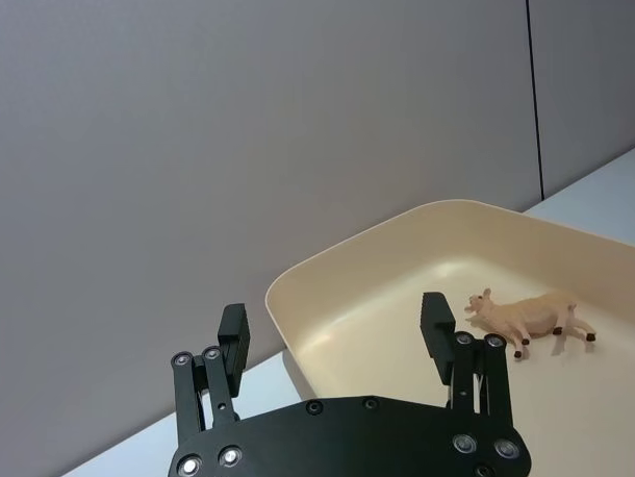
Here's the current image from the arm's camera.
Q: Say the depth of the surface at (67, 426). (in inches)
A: 14.0 inches
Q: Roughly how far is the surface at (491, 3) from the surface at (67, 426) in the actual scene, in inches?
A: 22.9 inches
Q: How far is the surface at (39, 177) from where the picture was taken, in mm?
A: 294 millimetres
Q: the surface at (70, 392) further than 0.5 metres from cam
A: no
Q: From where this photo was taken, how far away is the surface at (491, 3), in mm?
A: 427 millimetres
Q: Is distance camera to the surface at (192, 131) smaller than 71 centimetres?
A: yes
